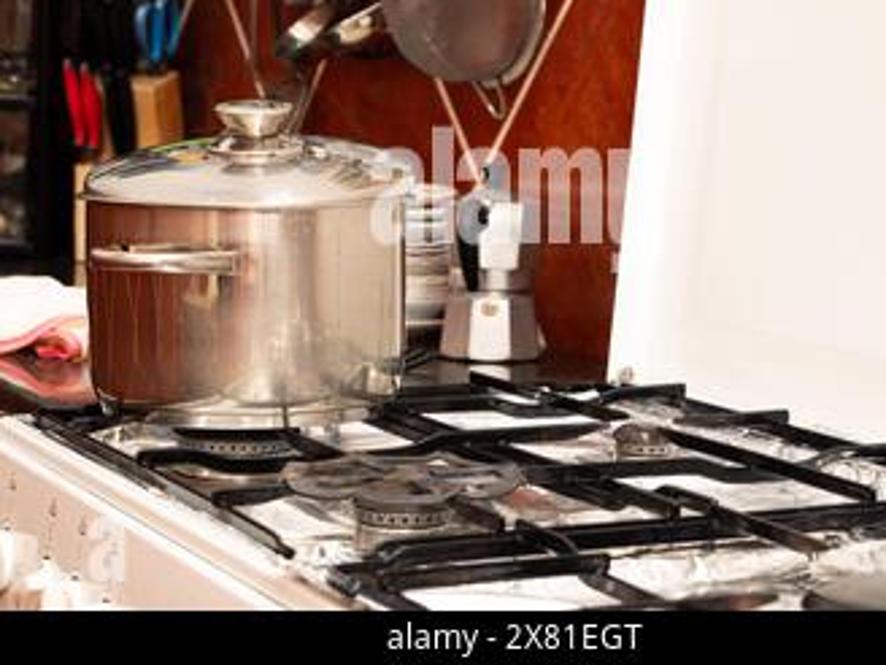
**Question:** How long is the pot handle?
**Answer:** 0.11 metres, roughly.

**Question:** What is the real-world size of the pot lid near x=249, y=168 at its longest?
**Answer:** That's around 0.24 metres.

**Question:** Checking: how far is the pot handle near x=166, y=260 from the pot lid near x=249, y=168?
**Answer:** Straight line: 0.11 metres.

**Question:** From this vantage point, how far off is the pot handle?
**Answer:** 2.45 metres from the camera.

